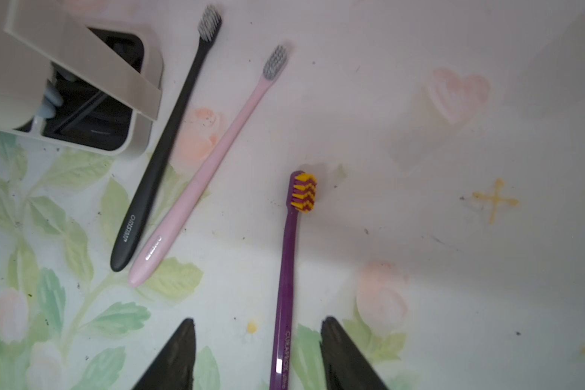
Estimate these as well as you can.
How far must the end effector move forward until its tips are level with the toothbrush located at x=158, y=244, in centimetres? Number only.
7.9
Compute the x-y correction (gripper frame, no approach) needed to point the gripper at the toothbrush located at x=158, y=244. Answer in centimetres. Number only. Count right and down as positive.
(-7.2, 2.7)
